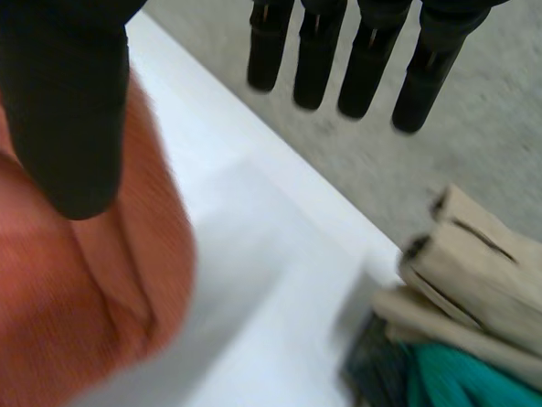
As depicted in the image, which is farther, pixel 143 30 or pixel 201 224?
pixel 143 30

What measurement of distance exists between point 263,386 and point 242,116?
421 mm

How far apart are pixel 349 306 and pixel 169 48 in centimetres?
50.8

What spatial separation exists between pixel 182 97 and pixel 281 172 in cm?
17.7

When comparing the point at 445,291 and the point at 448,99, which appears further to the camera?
the point at 448,99

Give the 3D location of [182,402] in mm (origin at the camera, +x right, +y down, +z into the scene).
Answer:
(-57, 128, 231)

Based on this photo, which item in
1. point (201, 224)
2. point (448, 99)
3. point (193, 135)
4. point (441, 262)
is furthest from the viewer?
point (448, 99)

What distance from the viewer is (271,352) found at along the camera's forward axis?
0.969 feet

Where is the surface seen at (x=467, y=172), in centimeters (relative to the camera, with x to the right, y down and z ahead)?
(31.4, -5.0, 58.1)

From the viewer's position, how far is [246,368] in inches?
10.78

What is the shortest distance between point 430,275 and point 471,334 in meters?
0.04

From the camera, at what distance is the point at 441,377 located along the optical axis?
23.9 centimetres

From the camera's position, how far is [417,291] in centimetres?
27.7

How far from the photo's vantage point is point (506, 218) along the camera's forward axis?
1.908 ft

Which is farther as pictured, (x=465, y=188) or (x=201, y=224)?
(x=465, y=188)

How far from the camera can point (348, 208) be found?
0.61m

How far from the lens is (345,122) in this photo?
0.62m

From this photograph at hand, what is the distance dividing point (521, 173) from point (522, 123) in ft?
0.25

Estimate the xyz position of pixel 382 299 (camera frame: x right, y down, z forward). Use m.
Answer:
(0.087, 0.075, 0.286)

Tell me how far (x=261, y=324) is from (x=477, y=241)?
178mm

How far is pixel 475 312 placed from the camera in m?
0.24

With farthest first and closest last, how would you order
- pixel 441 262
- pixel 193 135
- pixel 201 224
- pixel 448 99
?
pixel 448 99 → pixel 193 135 → pixel 201 224 → pixel 441 262

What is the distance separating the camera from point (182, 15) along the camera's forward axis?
2.175 ft
